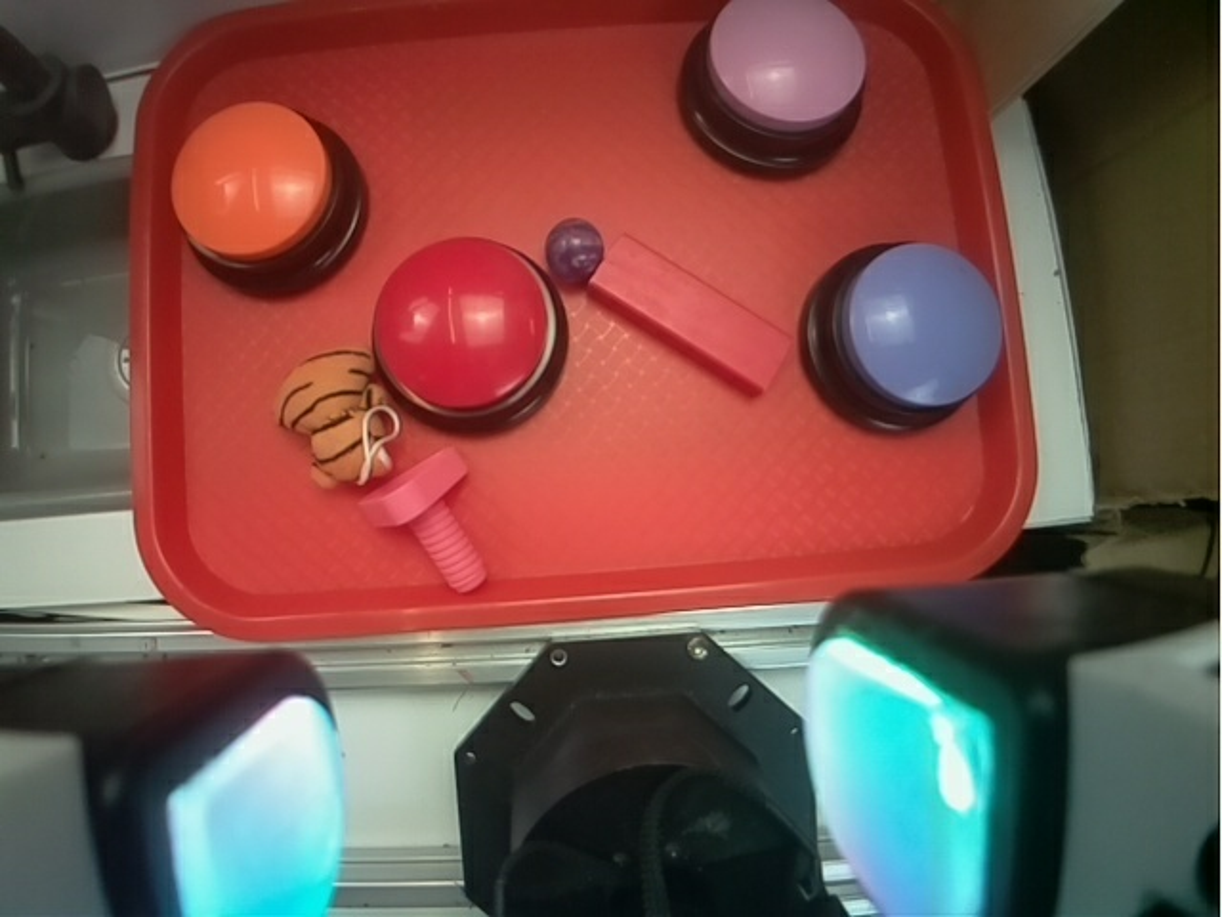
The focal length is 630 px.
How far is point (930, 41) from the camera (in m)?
0.29
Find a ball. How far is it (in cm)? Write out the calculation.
Position in the image: (573, 247)
Edge pixels: (554, 278), (590, 224)
Apparent size = sqrt((590 - 554)^2 + (278 - 224)^2) = 65 px
Real size ≈ 2.7 cm
Depth = focal length * real size / apparent size = 630 * 2.7 / 65 = 26.2 cm
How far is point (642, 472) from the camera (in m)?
0.29
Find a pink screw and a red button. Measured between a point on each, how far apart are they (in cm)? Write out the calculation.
Pink screw: at (438, 512), depth ≈ 26.8 cm
Red button: at (464, 329), depth ≈ 25.1 cm
Offset in the image plane ≈ 7.6 cm
Depth offset = 26.8 - 25.1 = 1.7 cm
Straight-line distance = sqrt(offset in the image plane^2 + depth offset^2) = sqrt(7.6^2 + 1.7^2) = 7.8 cm
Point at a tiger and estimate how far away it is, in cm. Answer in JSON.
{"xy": [337, 411], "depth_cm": 25.7}
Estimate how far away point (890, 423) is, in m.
0.28
